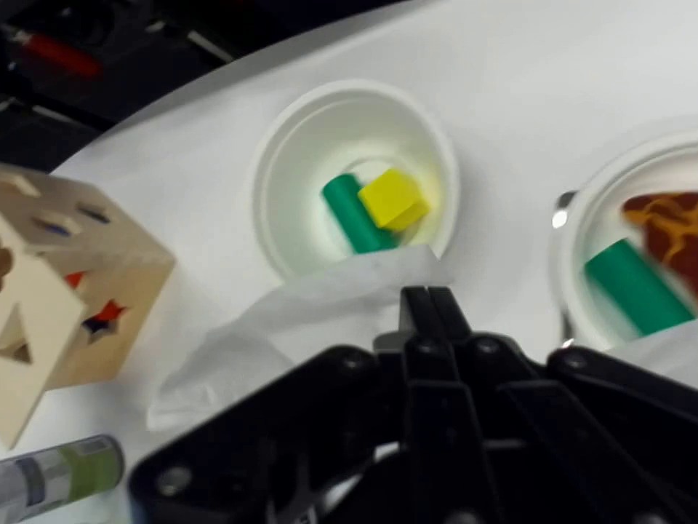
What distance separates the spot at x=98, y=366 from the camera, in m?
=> 0.468 m or so.
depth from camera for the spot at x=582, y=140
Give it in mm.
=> 339 mm from the camera.
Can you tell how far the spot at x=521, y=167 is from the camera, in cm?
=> About 35.3 cm from the camera.
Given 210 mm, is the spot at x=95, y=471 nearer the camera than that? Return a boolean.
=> false
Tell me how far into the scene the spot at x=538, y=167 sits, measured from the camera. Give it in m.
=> Estimated at 0.348 m.
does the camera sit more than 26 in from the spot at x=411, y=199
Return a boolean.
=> false
